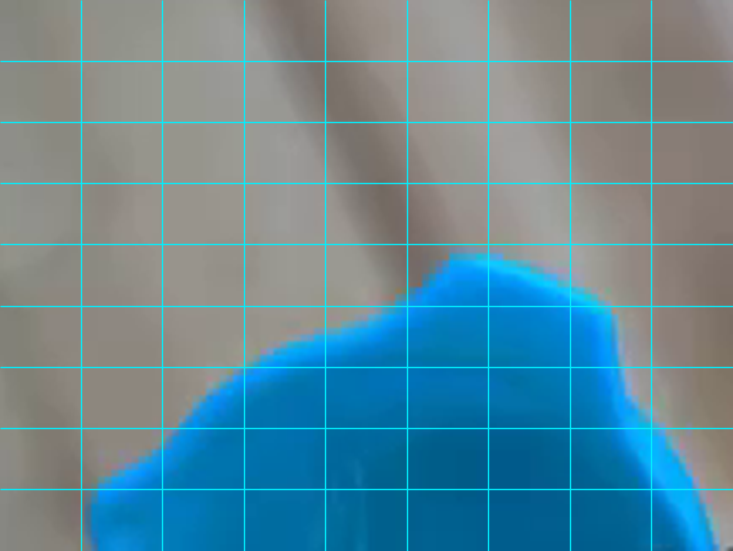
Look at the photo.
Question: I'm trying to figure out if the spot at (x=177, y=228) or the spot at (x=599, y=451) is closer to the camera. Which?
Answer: the spot at (x=599, y=451)

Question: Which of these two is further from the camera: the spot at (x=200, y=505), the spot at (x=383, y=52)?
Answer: the spot at (x=383, y=52)

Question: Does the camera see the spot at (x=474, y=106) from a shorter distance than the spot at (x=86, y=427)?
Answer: yes

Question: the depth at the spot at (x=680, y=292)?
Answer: about 21.6 cm

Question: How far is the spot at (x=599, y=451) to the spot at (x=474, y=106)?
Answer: about 14.1 cm

